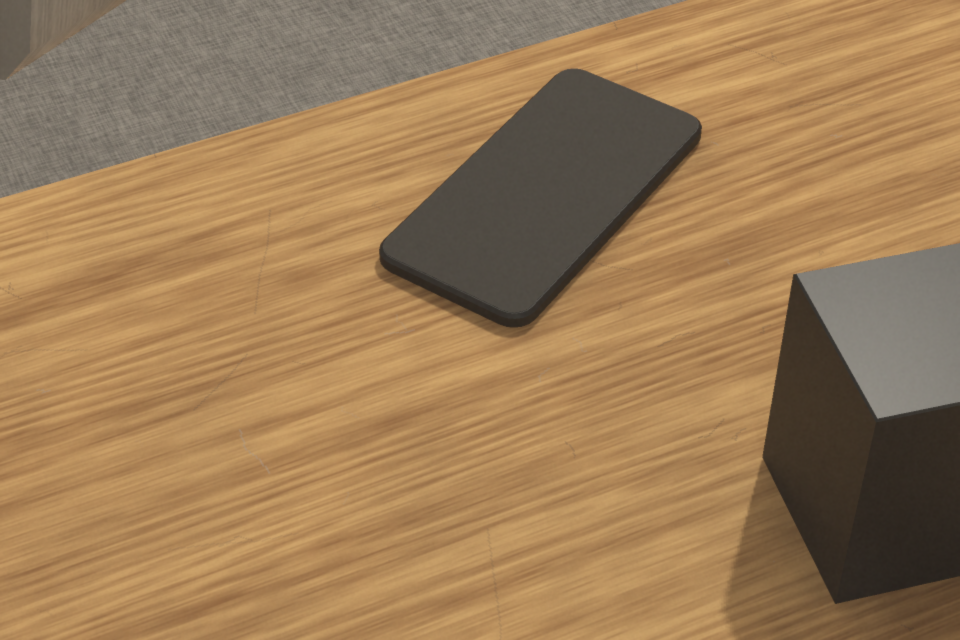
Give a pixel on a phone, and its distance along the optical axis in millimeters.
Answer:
(540, 197), 863 millimeters

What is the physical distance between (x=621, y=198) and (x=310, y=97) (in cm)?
104.7

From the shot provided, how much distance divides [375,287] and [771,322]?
0.162 meters

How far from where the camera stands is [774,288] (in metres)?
0.838

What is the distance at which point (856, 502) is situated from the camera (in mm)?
684

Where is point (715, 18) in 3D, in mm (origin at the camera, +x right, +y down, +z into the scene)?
(112, -144, 969)

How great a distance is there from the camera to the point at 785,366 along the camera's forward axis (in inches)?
28.64

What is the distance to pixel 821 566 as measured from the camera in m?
0.729

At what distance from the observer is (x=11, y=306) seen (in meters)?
0.824

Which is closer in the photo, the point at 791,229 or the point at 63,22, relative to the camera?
the point at 63,22

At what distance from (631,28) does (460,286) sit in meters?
0.202

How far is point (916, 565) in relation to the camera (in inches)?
28.31

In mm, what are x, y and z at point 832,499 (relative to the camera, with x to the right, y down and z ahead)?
(122, 62, 706)

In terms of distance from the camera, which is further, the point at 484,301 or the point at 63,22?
the point at 484,301

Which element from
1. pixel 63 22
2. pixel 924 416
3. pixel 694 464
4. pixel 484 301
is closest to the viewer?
pixel 63 22

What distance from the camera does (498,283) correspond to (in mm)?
826

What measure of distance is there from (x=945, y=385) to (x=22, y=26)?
37.3cm

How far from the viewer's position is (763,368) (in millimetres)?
805
